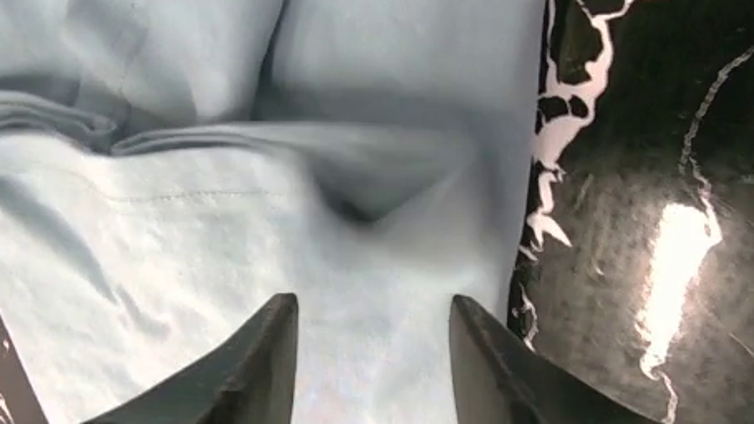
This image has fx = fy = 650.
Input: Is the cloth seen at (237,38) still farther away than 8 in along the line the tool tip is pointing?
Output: Nope
